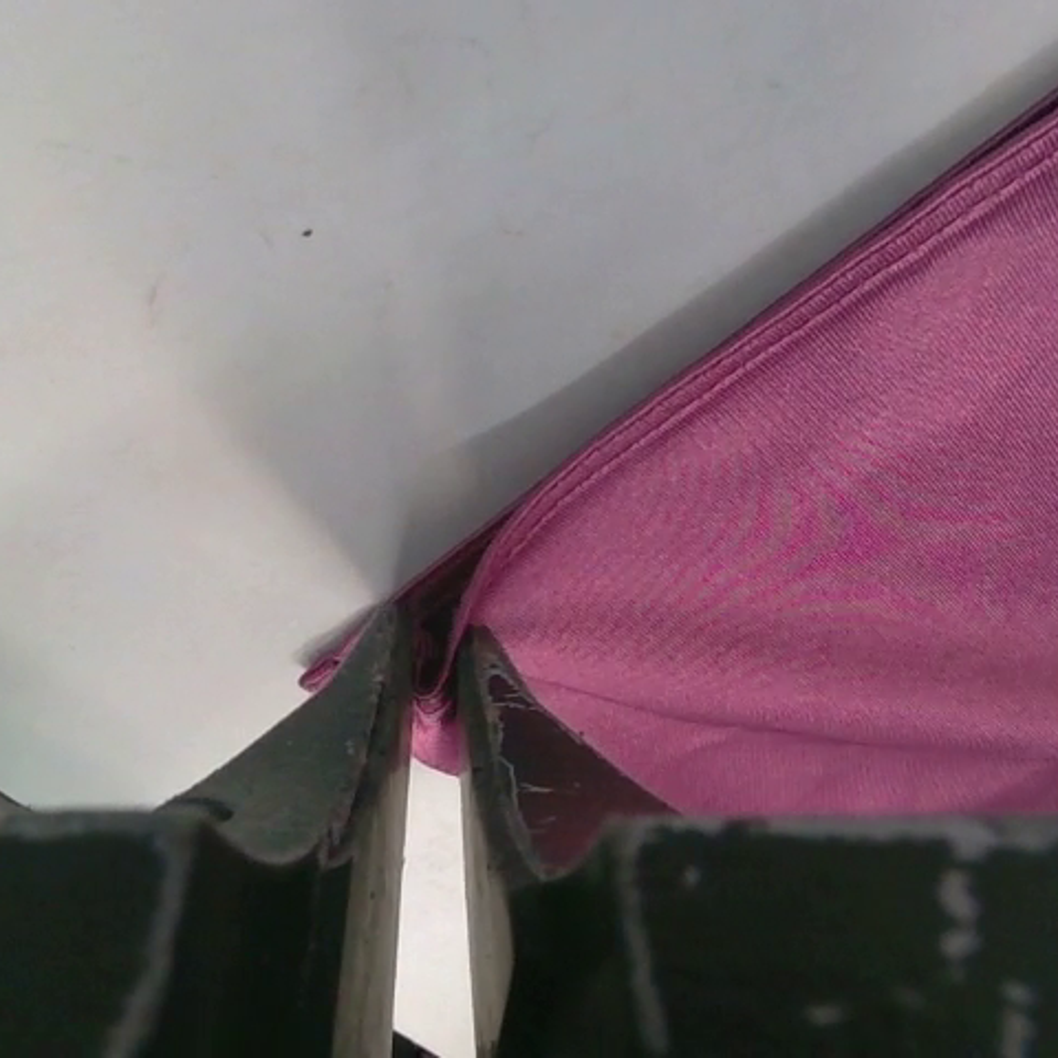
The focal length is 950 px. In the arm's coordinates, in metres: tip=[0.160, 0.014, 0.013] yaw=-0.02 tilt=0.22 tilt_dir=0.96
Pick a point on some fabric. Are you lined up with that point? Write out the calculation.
Fabric: pixel (948, 571)
Spot straight below the gripper: (429, 624)
Offset right in the picture ~ 0.085 m
Offset up in the picture ~ 0.005 m
Picture right, in the arm's axes = (cos(yaw), sin(yaw)) = (cos(-0.02), sin(-0.02)) = (1.000, -0.020)
Picture up, in the arm's axes = (-sin(yaw), cos(yaw)) = (0.020, 1.000)
Move = offset right * picture right + offset up * picture up = 0.085 * (1.000, -0.020) + 0.005 * (0.020, 1.000) = (0.085, 0.003) m
Goal = tip + move = (0.160, 0.014) + (0.085, 0.003) = (0.245, 0.017) m
Length of the move = sqrt(0.085**2 + 0.003**2) = 0.085 m
Lined up (within 0.02 m)? 0.085 >= 0.02, so no
